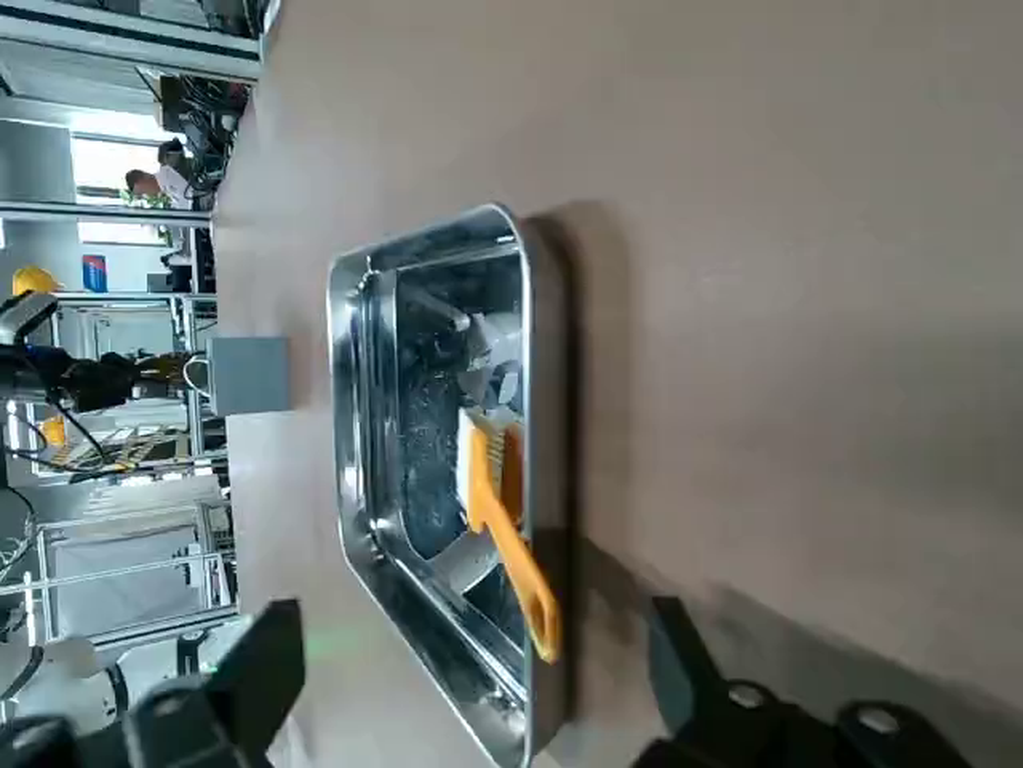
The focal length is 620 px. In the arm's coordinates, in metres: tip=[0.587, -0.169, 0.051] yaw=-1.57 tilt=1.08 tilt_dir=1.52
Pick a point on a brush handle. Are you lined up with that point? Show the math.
Brush handle: pixel (541, 608)
Where the gripper would land if lowered vertically: (646, 564)
Offset right in the picture ~ -0.009 m
Offset up in the picture ~ -0.010 m
Picture right, in the arm's axes = (cos(yaw), sin(yaw)) = (cos(-1.57), sin(-1.57)) = (0.001, -1.000)
Picture up, in the arm's axes = (-sin(yaw), cos(yaw)) = (1.000, 0.001)
Move = offset right * picture right + offset up * picture up = -0.009 * (0.001, -1.000) + (-0.010) * (1.000, 0.001) = (-0.010, 0.009) m
New position = tip + move = (0.587, -0.169) + (-0.010, 0.009) = (0.577, -0.160) m
Length of the move = sqrt((-0.010)**2 + 0.009**2) = 0.013 m
Lined up (within 0.02 m)? 0.013 < 0.02, so yes
